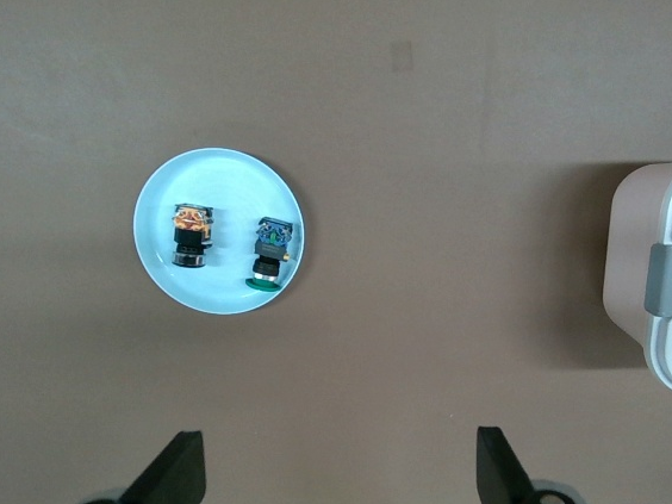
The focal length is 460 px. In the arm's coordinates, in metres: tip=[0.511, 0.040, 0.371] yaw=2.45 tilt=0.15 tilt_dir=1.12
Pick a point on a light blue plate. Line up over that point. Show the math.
Light blue plate: pixel (224, 179)
Spot straight below the gripper: (351, 241)
Offset right in the picture: about -0.139 m
Offset up in the picture: about 0.075 m
Picture right, in the arm's axes = (cos(yaw), sin(yaw)) = (cos(2.45), sin(2.45)) = (-0.770, 0.638)
Picture up, in the arm's axes = (-sin(yaw), cos(yaw)) = (-0.638, -0.770)
Move = offset right * picture right + offset up * picture up = -0.139 * (-0.770, 0.638) + 0.075 * (-0.638, -0.770) = (0.059, -0.146) m
Target = tip + move = (0.511, 0.040) + (0.059, -0.146) = (0.570, -0.106) m
Length of the move = sqrt(0.059^2 + (-0.146)^2) = 0.157 m
Lined up already (within 0.02 m)? 0.157 >= 0.02, so no
